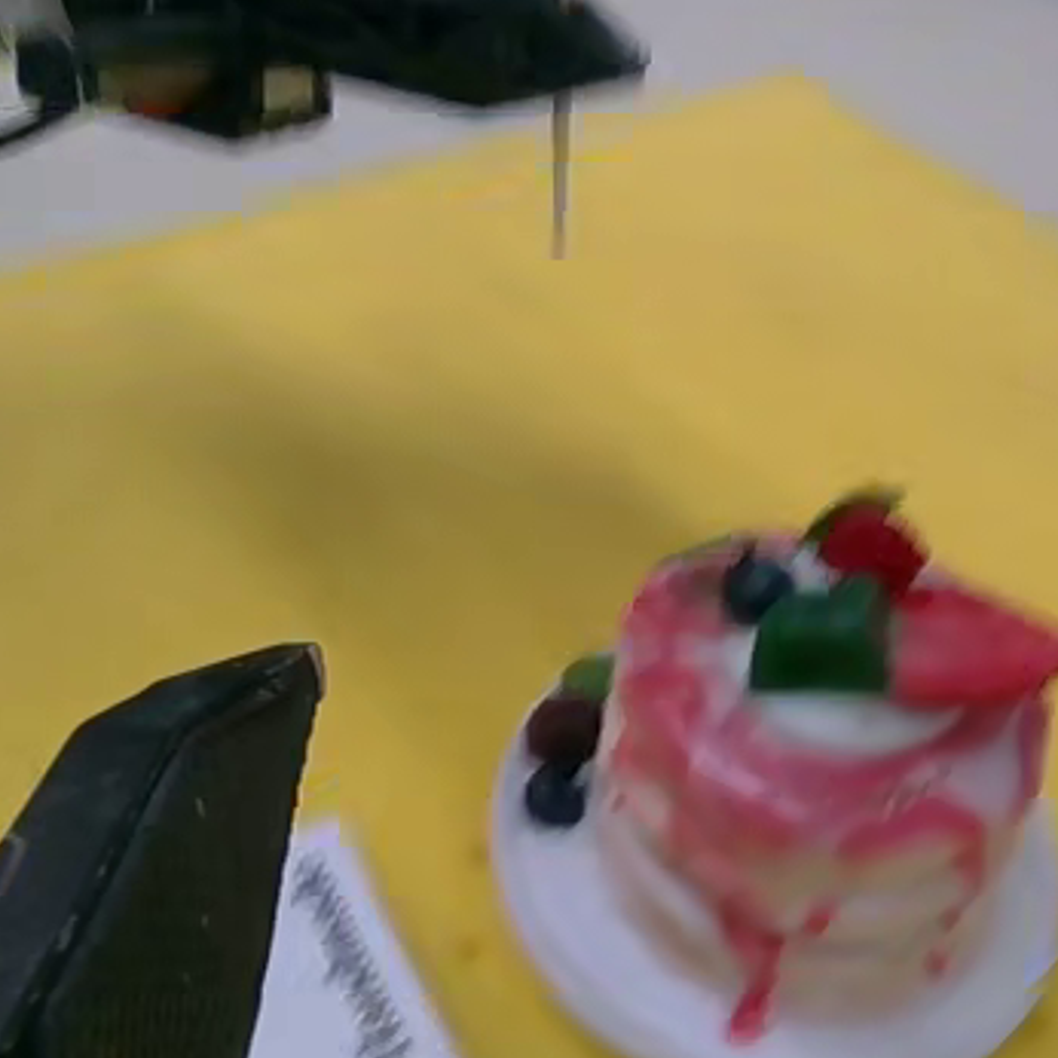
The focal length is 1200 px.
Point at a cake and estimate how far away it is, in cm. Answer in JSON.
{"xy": [799, 759], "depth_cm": 20.2}
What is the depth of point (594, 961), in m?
0.236
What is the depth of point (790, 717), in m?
0.204
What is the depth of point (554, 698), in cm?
27.3
